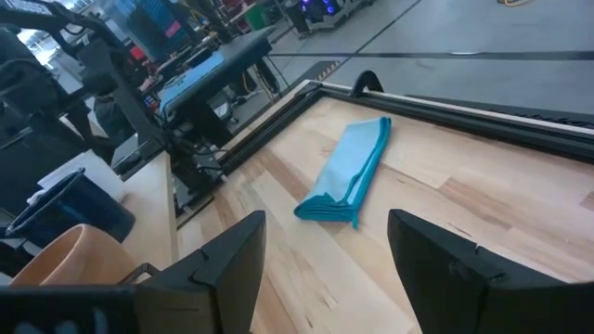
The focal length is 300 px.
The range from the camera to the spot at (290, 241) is forty-four centimetres.
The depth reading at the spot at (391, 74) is two hundred fifty-eight centimetres.
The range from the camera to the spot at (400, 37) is three hundred three centimetres.
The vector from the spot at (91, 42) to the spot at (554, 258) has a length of seventy-seven centimetres.
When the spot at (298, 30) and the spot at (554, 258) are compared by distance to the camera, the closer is the spot at (554, 258).
